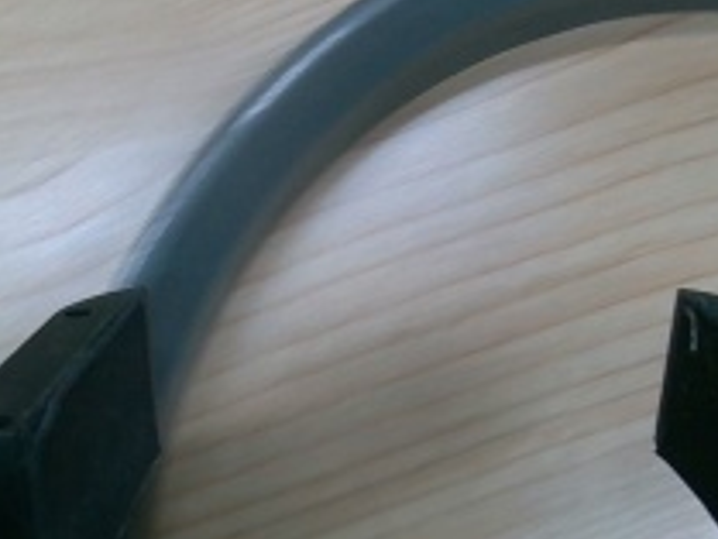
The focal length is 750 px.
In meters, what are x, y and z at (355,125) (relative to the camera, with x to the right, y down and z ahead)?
(-0.001, -0.025, 0.128)

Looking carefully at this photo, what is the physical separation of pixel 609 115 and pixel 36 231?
110 millimetres

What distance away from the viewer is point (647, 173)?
146 mm

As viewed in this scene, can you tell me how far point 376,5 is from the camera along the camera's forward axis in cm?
12.7

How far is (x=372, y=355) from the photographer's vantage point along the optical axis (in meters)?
0.130

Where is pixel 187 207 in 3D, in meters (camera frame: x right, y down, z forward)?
(-0.025, -0.009, 0.109)

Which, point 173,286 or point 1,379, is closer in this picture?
point 1,379

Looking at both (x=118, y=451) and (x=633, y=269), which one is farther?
(x=633, y=269)

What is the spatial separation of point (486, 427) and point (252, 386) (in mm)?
41

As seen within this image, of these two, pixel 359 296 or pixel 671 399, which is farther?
pixel 359 296

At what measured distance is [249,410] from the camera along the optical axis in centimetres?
12.5

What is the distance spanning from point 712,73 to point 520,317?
0.220ft

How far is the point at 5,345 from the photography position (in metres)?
0.123

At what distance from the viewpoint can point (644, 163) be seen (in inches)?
5.77

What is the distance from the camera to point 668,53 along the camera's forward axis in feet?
0.505

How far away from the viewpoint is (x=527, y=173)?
143mm
